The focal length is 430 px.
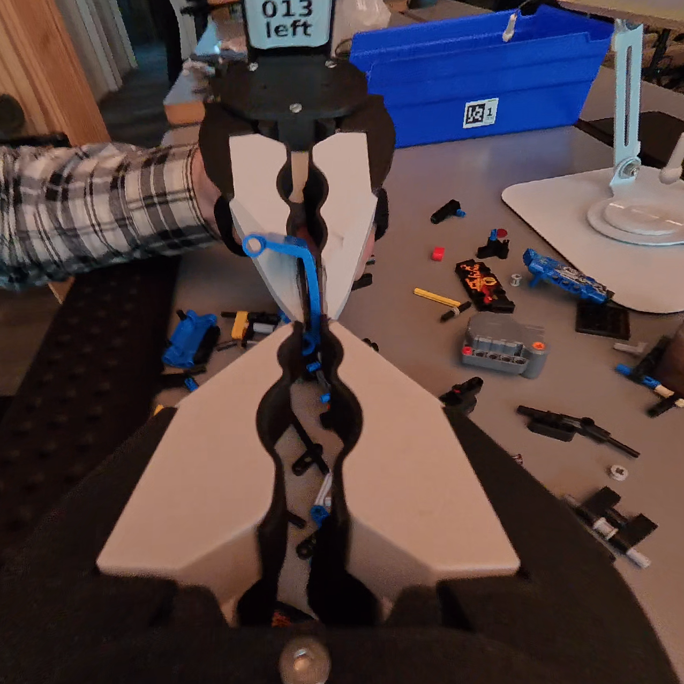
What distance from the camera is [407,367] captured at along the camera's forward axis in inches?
11.86

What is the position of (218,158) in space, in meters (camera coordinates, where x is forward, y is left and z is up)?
(0.191, 0.055, 0.080)

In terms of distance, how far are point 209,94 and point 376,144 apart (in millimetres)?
706

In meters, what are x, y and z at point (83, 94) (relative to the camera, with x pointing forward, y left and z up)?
(0.733, 0.447, 0.422)

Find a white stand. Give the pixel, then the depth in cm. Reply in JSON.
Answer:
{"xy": [630, 230], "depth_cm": 38.9}

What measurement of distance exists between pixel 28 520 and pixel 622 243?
469 millimetres

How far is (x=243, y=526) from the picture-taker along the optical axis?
6.6cm

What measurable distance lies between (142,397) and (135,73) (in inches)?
240.13

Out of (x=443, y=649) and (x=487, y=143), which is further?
(x=487, y=143)

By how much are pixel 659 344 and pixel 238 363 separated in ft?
0.928

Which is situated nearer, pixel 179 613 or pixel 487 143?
pixel 179 613

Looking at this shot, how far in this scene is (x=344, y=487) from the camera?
2.94 inches

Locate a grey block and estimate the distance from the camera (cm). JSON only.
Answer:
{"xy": [503, 347], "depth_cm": 28.2}

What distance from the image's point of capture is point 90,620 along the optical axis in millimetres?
52

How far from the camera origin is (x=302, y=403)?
283 millimetres

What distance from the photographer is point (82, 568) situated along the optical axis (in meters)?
0.058

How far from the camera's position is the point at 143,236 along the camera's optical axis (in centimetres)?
33.9

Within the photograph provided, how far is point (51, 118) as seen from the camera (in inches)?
25.46
